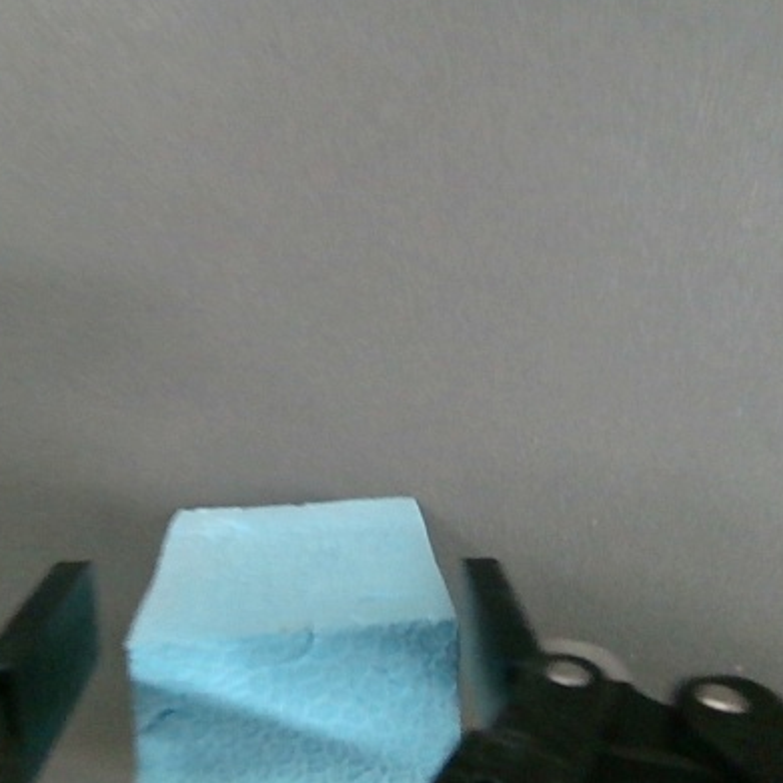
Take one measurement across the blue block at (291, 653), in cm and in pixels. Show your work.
True size ≈ 5.9 cm
Opposite edges: (129, 660), (455, 647)
Size in the image = √((455 - 129)² + (660 - 647)²) = 326 px
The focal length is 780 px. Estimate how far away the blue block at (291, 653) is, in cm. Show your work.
Distance from the camera = focal length · true size / size in the image = 780 · 5.9 / 326 = 14.1 cm
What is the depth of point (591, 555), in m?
0.195
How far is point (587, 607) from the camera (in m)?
0.196
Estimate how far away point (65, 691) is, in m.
0.138
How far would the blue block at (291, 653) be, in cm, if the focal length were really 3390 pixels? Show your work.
Distance from the camera = focal length · true size / size in the image = 3390 · 5.9 / 326 = 61.4 cm
